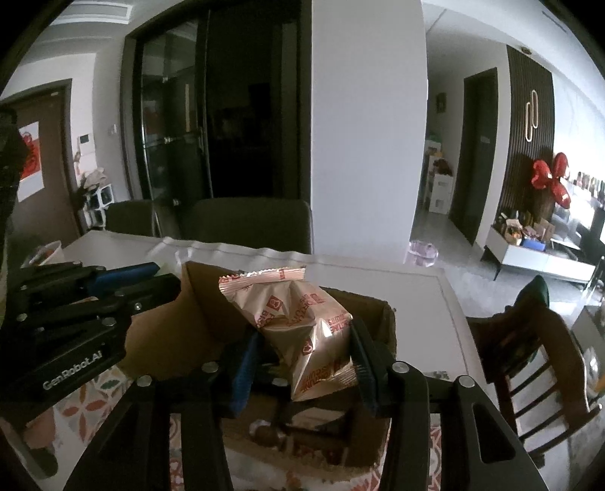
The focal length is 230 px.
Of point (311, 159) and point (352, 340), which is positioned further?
point (311, 159)

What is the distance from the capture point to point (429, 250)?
60.20 inches

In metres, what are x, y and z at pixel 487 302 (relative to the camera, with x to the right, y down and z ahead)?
(1.404, 0.327, 1.385)

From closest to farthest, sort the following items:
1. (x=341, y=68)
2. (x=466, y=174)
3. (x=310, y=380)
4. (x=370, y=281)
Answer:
(x=310, y=380)
(x=370, y=281)
(x=341, y=68)
(x=466, y=174)

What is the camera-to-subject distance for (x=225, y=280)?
106 millimetres

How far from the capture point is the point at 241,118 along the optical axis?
1.25 meters

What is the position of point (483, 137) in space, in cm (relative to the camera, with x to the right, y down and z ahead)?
(205.3, -142.5, 184.0)

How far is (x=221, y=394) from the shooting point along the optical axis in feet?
0.21

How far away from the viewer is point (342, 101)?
955 millimetres

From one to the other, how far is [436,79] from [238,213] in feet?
12.95

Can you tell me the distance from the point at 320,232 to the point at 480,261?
1.78 metres

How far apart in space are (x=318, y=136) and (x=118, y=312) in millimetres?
1201

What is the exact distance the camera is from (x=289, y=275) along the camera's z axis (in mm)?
120

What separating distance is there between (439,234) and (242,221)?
2.50 meters

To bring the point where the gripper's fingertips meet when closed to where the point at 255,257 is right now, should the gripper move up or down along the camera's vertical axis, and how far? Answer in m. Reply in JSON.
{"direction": "up", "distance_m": 0.044}

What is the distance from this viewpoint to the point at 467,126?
211.0 centimetres

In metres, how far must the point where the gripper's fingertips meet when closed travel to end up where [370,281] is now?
0.36

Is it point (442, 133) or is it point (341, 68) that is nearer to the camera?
point (341, 68)

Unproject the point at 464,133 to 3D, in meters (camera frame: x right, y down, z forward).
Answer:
(2.058, -1.655, 2.178)

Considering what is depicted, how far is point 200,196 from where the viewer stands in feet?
5.00

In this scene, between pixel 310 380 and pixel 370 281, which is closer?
pixel 310 380

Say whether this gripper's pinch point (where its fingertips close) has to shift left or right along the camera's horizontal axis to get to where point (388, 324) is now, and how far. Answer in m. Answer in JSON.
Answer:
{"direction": "right", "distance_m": 0.066}

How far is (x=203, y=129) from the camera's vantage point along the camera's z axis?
4.102 feet

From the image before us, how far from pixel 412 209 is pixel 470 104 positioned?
240.0cm

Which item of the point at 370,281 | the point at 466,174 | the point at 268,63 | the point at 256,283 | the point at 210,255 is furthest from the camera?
the point at 466,174

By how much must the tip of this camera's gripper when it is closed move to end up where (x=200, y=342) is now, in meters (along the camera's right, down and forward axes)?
(-0.144, 0.075, 0.149)

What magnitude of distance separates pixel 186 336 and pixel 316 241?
1.19 metres
